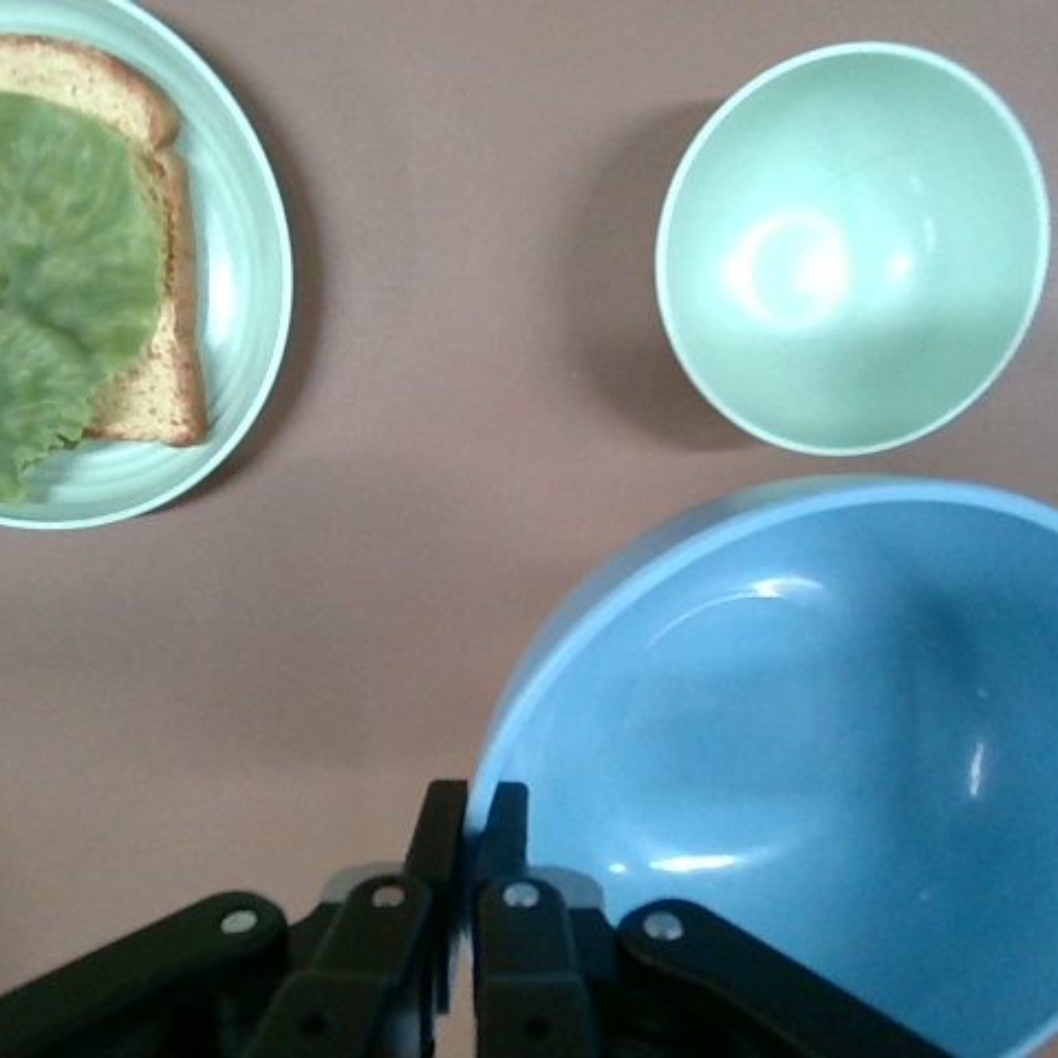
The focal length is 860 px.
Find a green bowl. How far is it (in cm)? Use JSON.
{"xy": [858, 230], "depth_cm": 33.1}
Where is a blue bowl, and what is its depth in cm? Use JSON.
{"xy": [878, 717], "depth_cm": 18.8}
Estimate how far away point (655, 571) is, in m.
0.125
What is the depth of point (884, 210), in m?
0.326
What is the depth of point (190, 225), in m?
0.321
